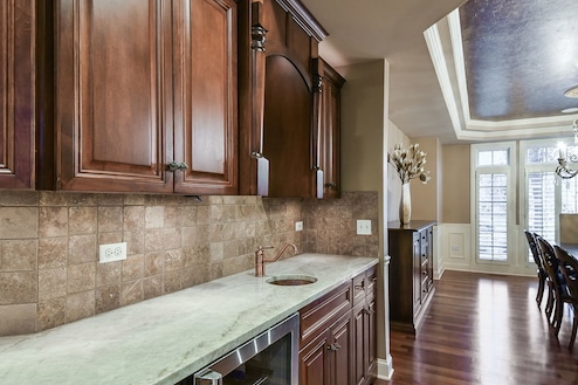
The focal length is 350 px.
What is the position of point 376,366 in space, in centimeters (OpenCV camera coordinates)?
(70, 140, 269)

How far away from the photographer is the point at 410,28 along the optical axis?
7.65 ft

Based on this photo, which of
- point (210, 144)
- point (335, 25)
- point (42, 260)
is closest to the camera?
point (42, 260)

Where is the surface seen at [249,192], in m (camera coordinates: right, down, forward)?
(-0.18, 0.00, 1.65)

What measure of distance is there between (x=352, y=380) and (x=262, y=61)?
1984 mm

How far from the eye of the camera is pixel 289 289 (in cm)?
176

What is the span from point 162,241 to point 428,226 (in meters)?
3.72

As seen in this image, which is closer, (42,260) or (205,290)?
(42,260)

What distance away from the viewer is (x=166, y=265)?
1.72 meters

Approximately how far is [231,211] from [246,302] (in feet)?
2.45

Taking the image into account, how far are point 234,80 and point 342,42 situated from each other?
1.26m

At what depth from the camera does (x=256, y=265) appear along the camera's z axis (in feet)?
6.94

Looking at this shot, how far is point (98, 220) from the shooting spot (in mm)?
1440

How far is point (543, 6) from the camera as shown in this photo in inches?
98.4

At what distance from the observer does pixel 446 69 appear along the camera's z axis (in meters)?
3.40

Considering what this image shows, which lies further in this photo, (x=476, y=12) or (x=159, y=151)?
(x=476, y=12)

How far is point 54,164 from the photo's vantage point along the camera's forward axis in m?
1.02

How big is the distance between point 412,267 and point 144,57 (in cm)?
334

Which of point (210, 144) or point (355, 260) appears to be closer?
point (210, 144)

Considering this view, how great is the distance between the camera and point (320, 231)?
298 centimetres

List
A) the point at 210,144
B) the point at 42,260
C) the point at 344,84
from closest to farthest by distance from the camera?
1. the point at 42,260
2. the point at 210,144
3. the point at 344,84

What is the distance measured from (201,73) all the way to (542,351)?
12.3 feet

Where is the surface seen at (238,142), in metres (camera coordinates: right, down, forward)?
(-0.24, -0.24, 1.67)
